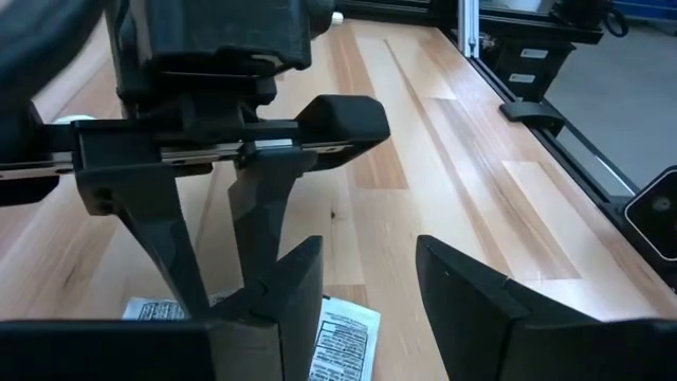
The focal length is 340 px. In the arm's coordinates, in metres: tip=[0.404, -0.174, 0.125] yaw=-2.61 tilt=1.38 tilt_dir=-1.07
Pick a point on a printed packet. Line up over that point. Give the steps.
Printed packet: at (344, 339)
Spot straight below the gripper: (342, 373)
Error right in the image: about 0.001 m
Error up in the image: about 0.015 m
Image right, in the arm's axes = (cos(yaw), sin(yaw)) = (cos(-2.61), sin(-2.61)) = (-0.862, -0.507)
Image up, in the arm's axes = (-sin(yaw), cos(yaw)) = (0.507, -0.862)
Move = error right * image right + error up * image up = 0.001 * (-0.862, -0.507) + 0.015 * (0.507, -0.862) = (0.007, -0.013) m
Goal = tip + move = (0.404, -0.174) + (0.007, -0.013) = (0.411, -0.187) m
Distance to move = sqrt(0.007^2 + (-0.013)^2) = 0.015 m
Lined up before the move (within 0.02 m)? 0.015 < 0.02, so yes
